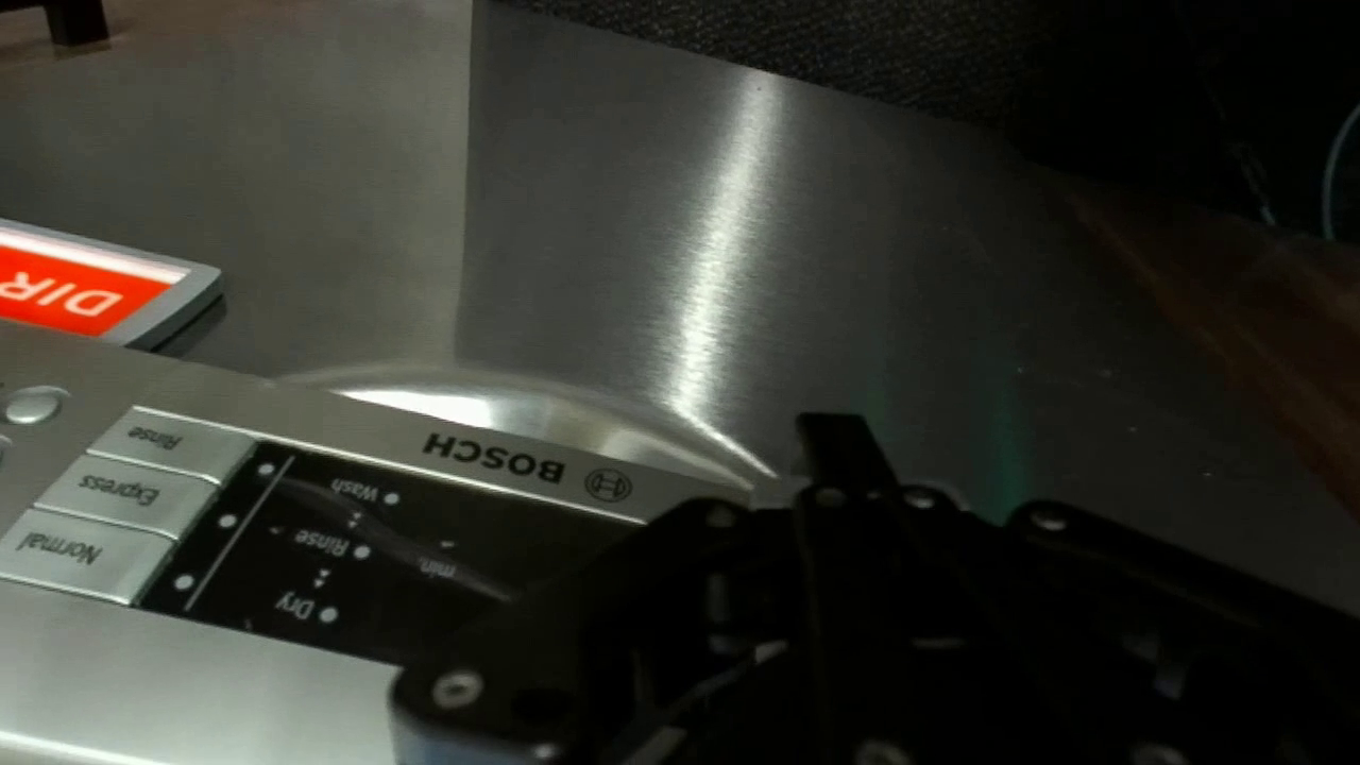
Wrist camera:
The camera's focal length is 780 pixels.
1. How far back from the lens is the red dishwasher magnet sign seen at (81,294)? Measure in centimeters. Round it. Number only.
22
